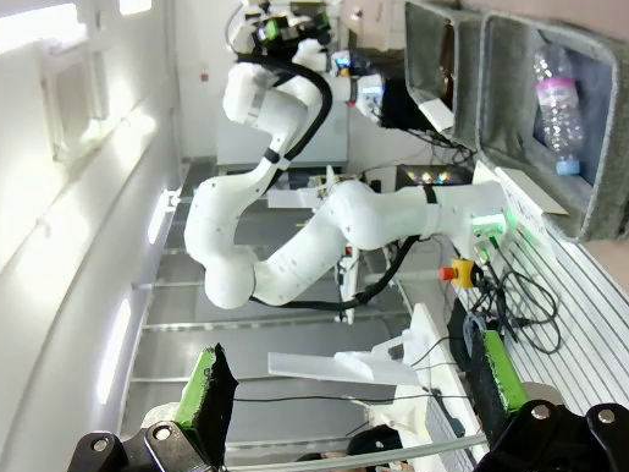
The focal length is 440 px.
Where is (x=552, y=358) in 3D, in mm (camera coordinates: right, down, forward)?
(475, 246, 780)

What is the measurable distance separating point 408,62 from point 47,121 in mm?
2476

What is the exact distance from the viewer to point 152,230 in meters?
4.251

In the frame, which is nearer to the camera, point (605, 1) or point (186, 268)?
point (605, 1)

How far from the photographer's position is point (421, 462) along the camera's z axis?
1.233 meters

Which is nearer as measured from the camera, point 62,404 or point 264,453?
point 62,404

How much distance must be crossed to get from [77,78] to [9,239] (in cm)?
139.8

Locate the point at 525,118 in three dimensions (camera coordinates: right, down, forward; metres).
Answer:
(0.324, -0.184, 0.618)

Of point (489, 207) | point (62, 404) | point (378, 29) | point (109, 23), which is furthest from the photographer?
point (109, 23)

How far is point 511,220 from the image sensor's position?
92.1 cm

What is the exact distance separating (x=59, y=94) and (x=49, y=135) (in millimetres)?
323

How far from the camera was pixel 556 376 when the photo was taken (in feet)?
2.520

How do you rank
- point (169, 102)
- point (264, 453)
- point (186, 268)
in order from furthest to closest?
1. point (169, 102)
2. point (186, 268)
3. point (264, 453)

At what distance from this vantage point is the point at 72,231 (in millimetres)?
2787

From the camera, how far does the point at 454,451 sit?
976mm

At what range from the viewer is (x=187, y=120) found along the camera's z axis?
205.71 inches

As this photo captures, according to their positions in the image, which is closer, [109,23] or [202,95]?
[109,23]

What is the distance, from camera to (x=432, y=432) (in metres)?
1.135

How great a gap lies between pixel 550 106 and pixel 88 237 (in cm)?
319.5

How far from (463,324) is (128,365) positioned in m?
2.887

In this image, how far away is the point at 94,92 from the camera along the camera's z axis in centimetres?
308.4

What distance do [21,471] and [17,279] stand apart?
1.065 m

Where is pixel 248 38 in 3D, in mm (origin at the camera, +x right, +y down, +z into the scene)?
(-131, -383, 803)
